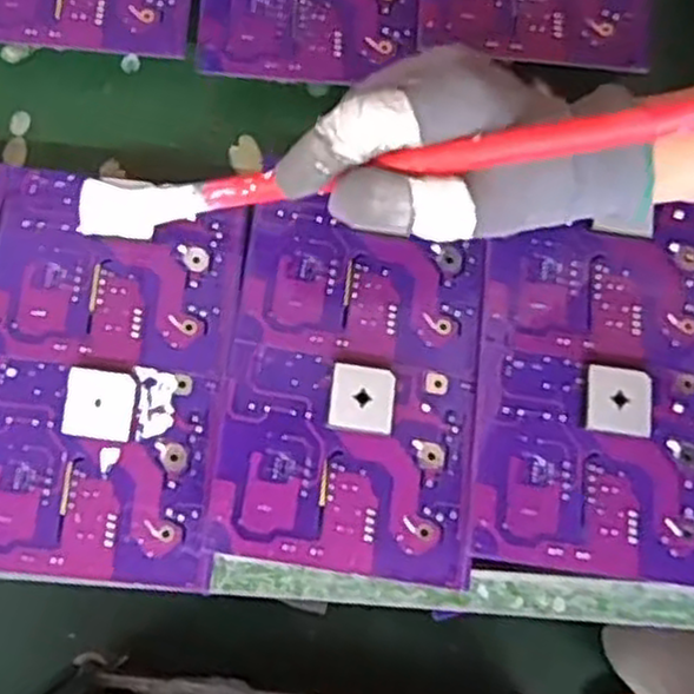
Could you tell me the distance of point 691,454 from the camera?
1.459 feet

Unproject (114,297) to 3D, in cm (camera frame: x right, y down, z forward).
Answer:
(-11.9, -2.5, 42.5)

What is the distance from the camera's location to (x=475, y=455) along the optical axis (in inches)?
17.03

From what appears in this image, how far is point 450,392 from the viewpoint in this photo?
0.439 metres

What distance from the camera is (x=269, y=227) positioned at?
17.08 inches

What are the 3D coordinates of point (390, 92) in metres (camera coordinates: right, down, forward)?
(0.017, -0.104, 0.342)

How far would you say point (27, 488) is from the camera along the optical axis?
0.407m

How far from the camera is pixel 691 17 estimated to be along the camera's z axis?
1.667ft

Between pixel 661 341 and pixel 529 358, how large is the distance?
0.067 m

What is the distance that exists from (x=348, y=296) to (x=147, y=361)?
10.7 centimetres

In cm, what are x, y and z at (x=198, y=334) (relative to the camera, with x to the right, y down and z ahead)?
(-7.6, -0.7, 42.9)

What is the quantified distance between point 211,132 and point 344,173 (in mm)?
153

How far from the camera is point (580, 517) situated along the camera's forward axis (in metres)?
0.435

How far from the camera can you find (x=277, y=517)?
0.417 metres

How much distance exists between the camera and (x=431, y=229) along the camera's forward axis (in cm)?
35.2

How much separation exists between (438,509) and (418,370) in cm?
6.7

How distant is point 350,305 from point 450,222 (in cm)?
10.4

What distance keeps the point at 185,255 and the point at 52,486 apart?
0.431 feet
